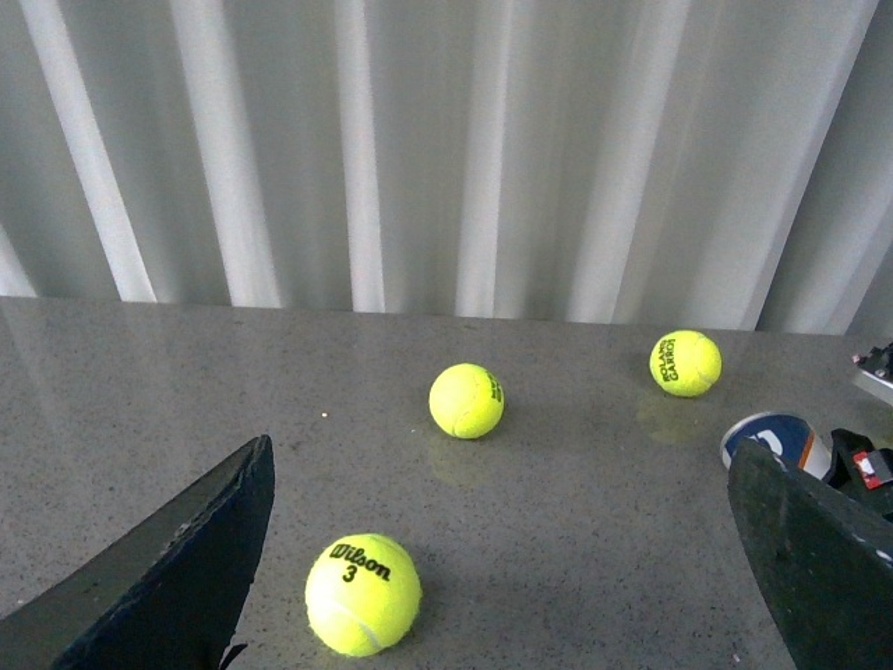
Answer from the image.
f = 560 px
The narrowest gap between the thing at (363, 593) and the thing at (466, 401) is 15.6 centimeters.
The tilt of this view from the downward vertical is 60 degrees.
